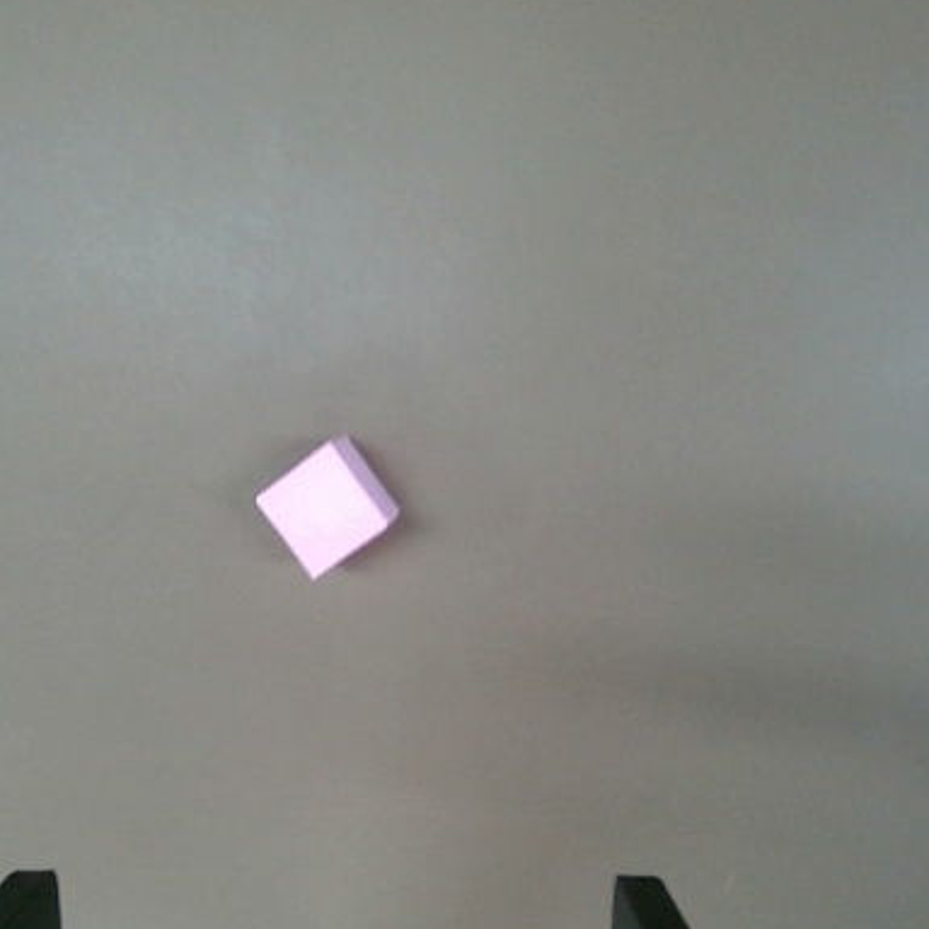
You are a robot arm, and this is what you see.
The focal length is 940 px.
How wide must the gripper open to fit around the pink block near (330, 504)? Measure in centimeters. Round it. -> around 7 cm
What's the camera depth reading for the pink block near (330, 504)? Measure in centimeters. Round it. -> around 58 cm
